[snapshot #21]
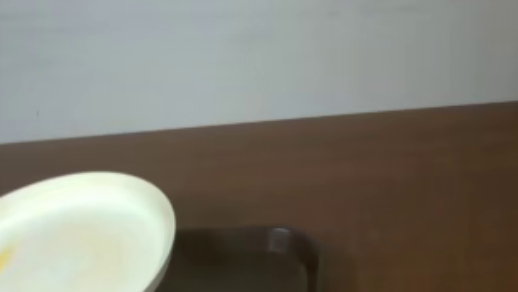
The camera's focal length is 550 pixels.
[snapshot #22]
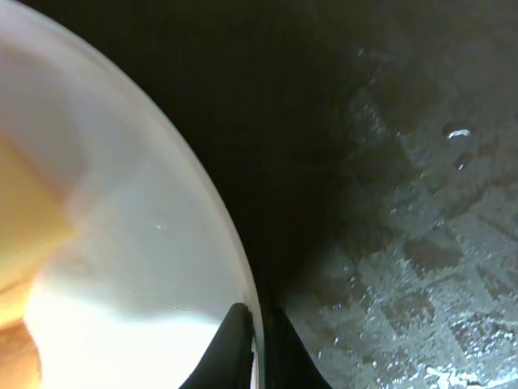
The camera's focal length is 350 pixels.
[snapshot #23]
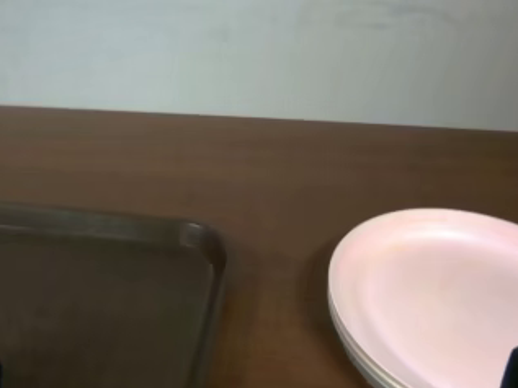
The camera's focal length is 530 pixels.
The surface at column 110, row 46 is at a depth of 58.3 centimeters.
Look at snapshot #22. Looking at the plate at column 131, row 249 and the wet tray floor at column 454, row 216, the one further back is the plate.
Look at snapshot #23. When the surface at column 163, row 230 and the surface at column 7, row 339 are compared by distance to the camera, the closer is the surface at column 7, row 339.
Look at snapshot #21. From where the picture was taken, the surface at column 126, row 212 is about 44.1 centimeters away.
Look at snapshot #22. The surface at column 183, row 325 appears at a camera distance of 11.2 centimeters.
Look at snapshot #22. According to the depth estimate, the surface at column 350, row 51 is 8.6 centimeters from the camera.
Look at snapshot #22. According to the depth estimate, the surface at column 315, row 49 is 8.8 centimeters from the camera.
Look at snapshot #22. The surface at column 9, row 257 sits 11.3 centimeters from the camera.
